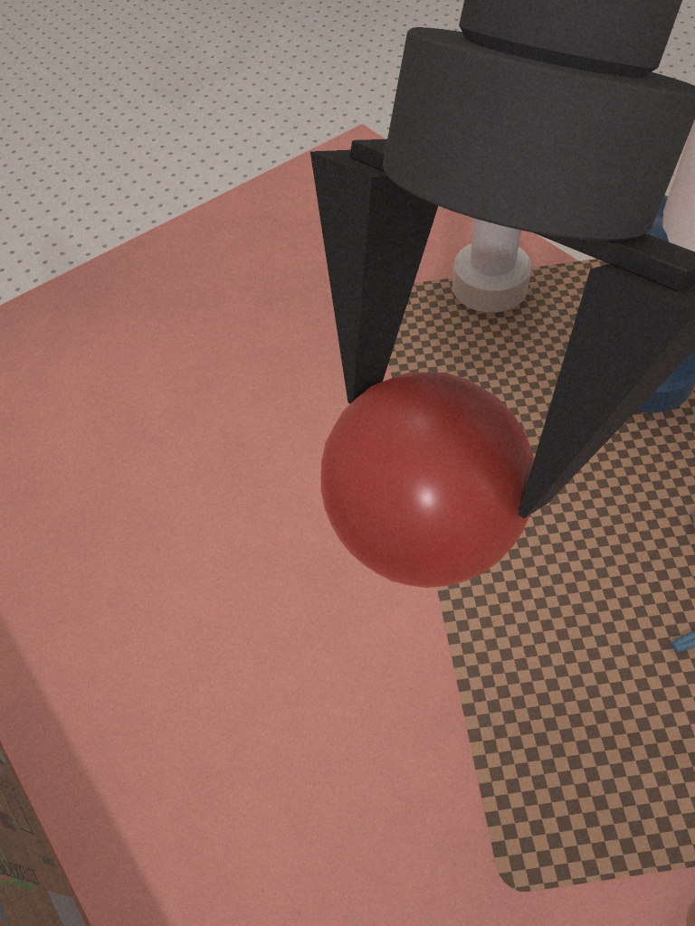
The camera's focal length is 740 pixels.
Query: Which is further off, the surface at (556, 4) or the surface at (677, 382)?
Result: The surface at (677, 382).
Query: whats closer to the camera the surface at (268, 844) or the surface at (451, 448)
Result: The surface at (451, 448).
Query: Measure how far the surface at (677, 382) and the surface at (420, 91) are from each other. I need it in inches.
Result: 18.8 inches.
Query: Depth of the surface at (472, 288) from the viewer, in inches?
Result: 27.1 inches.
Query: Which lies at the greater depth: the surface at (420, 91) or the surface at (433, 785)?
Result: The surface at (433, 785).
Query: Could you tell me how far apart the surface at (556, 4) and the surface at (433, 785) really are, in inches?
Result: 16.9 inches.
